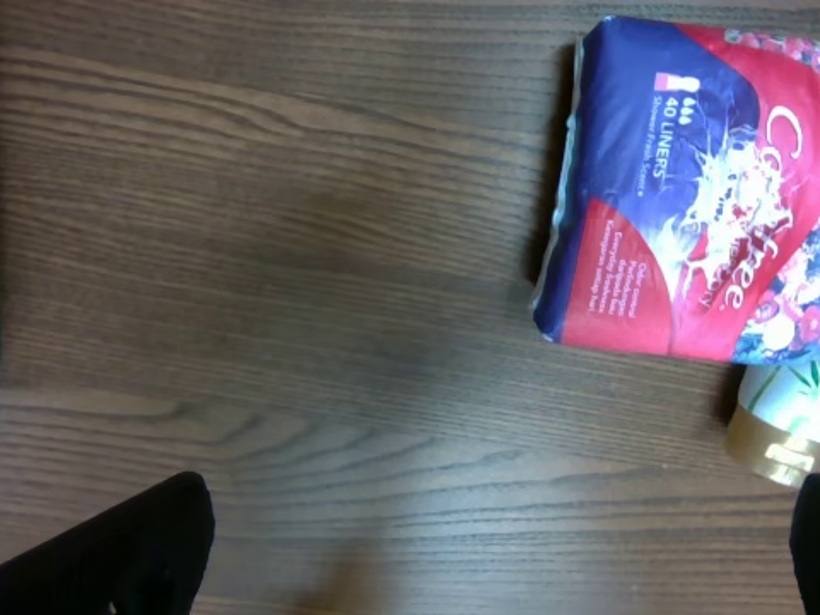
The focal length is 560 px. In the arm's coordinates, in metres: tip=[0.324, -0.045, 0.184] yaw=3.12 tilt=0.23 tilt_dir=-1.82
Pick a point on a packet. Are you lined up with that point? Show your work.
Packet: at (732, 120)
Going straight down, the gripper lands at: (470, 287)
Error right in the image: about 0.097 m
Error up in the image: about 0.076 m
Image right, in the arm's axes = (cos(yaw), sin(yaw)) = (cos(3.12), sin(3.12)) = (-1.000, 0.022)
Image up, in the arm's axes = (-sin(yaw), cos(yaw)) = (-0.022, -1.000)
Move = error right * image right + error up * image up = 0.097 * (-1.000, 0.022) + 0.076 * (-0.022, -1.000) = (-0.099, -0.074) m
Target = tip + move = (0.324, -0.045) + (-0.099, -0.074) = (0.225, -0.119) m
Distance to move = sqrt((-0.099)^2 + (-0.074)^2) = 0.124 m
Lined up (within 0.02 m)? 0.124 >= 0.02, so no
